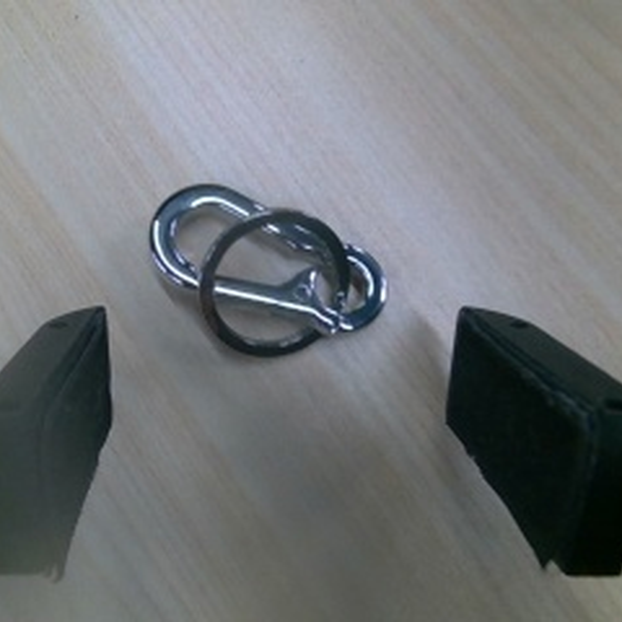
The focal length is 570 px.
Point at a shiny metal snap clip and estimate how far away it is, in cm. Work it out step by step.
Pixel: (294, 301)
Opposite edges: (154, 223), (358, 325)
Apparent size = sqrt((358 - 154)^2 + (325 - 223)^2) = 228 px
Real size ≈ 4.7 cm
Depth = focal length * real size / apparent size = 570 * 4.7 / 228 = 11.8 cm
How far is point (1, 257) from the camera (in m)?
0.123
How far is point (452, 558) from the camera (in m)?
0.113
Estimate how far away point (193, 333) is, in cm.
12.0
